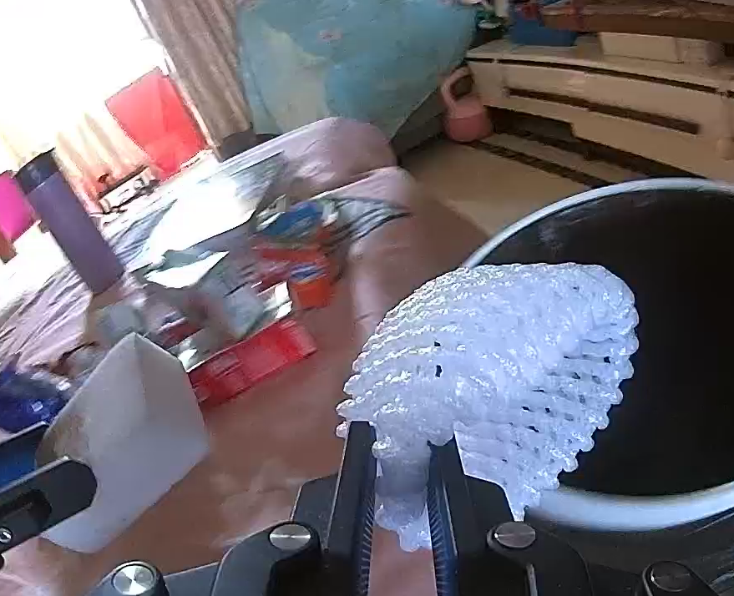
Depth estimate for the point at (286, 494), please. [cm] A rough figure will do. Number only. 21
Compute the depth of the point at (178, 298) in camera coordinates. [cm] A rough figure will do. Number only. 30
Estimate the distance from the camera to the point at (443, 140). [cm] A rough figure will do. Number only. 169
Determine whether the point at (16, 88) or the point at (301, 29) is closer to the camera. point at (301, 29)
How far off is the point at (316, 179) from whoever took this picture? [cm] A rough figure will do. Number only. 52
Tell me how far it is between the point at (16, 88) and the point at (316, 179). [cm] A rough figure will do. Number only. 312
